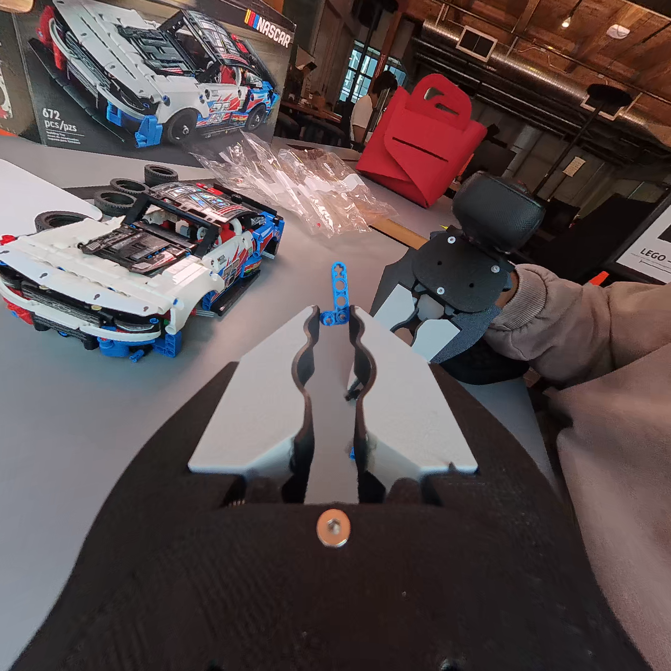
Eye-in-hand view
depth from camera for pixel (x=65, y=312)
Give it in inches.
7 in.
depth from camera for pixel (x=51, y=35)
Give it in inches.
13 in.
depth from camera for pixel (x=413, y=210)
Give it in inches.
34 in.
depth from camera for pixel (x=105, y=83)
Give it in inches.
15 in.
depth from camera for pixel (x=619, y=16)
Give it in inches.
147 in.
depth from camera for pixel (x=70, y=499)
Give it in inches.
5 in.
